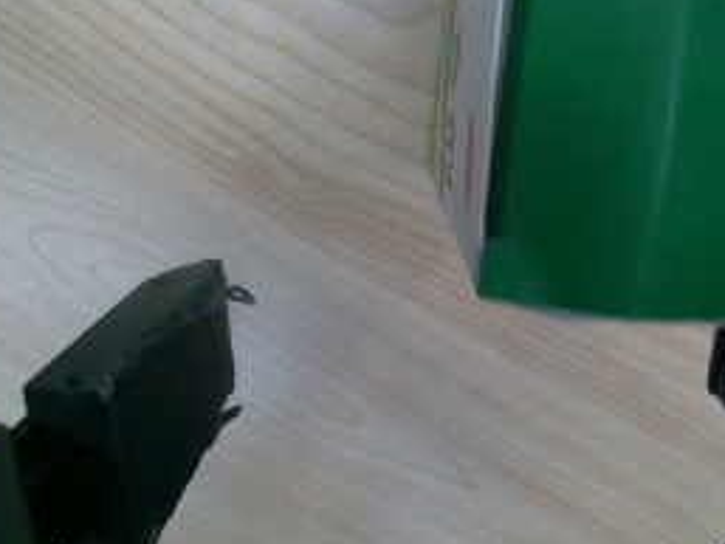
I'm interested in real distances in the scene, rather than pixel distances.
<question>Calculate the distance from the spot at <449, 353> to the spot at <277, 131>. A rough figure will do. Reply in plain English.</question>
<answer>Best guess: 0.09 m.</answer>
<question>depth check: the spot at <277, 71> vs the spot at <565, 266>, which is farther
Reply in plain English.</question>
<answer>I'd go with the spot at <277, 71>.</answer>
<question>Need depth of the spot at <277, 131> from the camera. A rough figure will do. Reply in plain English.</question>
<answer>I'd say 0.19 m.</answer>
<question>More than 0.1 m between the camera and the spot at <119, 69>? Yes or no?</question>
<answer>yes</answer>
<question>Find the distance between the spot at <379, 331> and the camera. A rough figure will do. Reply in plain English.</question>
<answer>Somewhere near 0.21 m.</answer>
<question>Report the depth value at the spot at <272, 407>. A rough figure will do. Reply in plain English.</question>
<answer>Estimated at 0.22 m.</answer>
